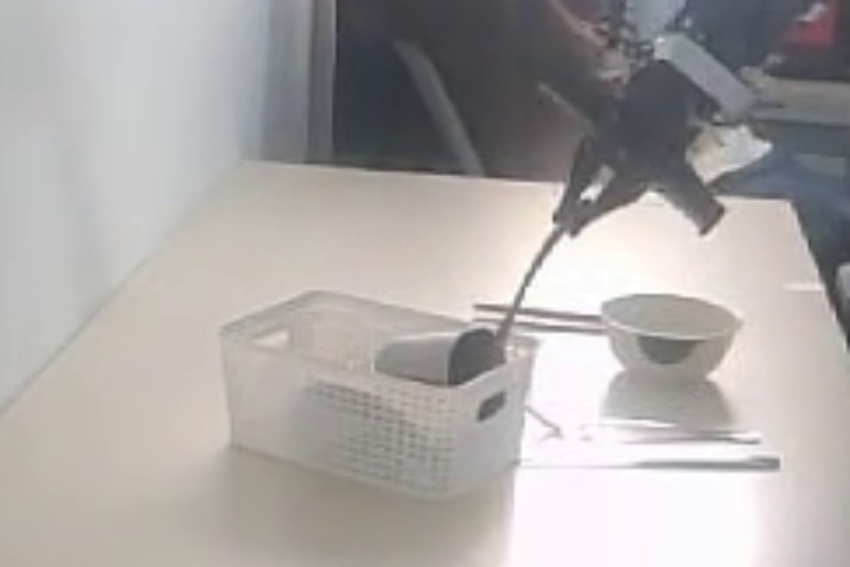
Were the white bowl at (x=673, y=337) exchanged with an item placed at the very middle of the picture, in which direction, left or right, would the item be carried?
right
Going by the picture, should the white bowl at (x=673, y=337) be shifted left or right to make it more off-centre?
right
